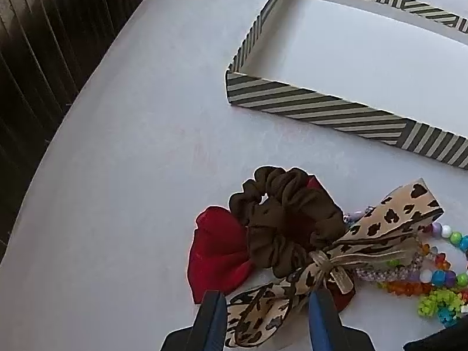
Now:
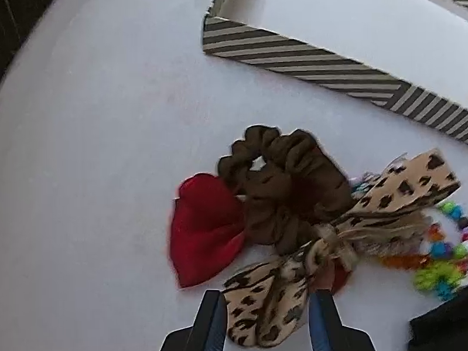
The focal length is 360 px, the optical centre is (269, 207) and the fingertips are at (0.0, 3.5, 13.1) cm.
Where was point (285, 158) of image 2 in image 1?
[282, 192]
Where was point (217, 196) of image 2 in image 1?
[229, 227]
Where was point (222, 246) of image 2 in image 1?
[233, 270]
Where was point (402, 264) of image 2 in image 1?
[404, 291]
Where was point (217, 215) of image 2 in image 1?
[228, 244]
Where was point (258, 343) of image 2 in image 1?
[239, 343]
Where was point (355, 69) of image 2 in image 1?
[364, 112]
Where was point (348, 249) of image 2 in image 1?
[343, 274]
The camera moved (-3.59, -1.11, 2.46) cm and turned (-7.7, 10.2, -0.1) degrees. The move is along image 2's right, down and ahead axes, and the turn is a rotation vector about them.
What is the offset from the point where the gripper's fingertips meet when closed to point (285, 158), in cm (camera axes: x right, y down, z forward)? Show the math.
Same point in image 1: (282, 192)
Lens distortion: small
With the camera's turn undone = (282, 192) rotated by (7.7, -10.2, 0.1) degrees = (217, 142)
Disparity in x = 217 - 285 = -68 px
Pixels from centre = 217 - 269 = -52 px
Depth = (focal length * move right - pixels from centre * move ahead) / disparity = (360 * (-3.59) - (-52) * 2.46) / (-68) = (-1292.4 - (-127.92)) / (-68) = -1164.48 / (-68) = 17.1 cm
Right of the camera = (x - centre x) * depth / focal length = (285 - 269) * 17.1 / 360 = 0.8 cm
Down from the camera = (y - centre y) * depth / focal length = (158 - 207) * 17.1 / 360 = -2.3 cm
From the fingertips = (right, down, depth) - fingertips = (0.8, -2.3, 17.1) - (0.0, 3.5, 13.1) = (0.8, -5.8, 4.0) cm
Would the fingertips close on that exact spot? no
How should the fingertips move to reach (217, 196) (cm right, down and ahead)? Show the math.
Same point in image 1: (229, 227)
Lens distortion: small
With the camera's turn undone = (229, 227) rotated by (7.7, -10.2, 0.1) degrees = (162, 178)
Disparity in x = 162 - 217 = -55 px
Pixels from centre = 162 - 269 = -107 px
Depth = (focal length * move right - pixels from centre * move ahead) / disparity = (360 * (-3.59) - (-107) * 2.46) / (-55) = (-1292.4 - (-263.22)) / (-55) = -1029.18 / (-55) = 18.7 cm
Right of the camera = (x - centre x) * depth / focal length = (217 - 269) * 18.7 / 360 = -2.7 cm
Down from the camera = (y - centre y) * depth / focal length = (196 - 207) * 18.7 / 360 = -0.6 cm
From the fingertips = (right, down, depth) - fingertips = (-2.7, -0.6, 18.7) - (0.0, 3.5, 13.1) = (-2.7, -4.1, 5.6) cm
Would the fingertips close on that exact spot? no
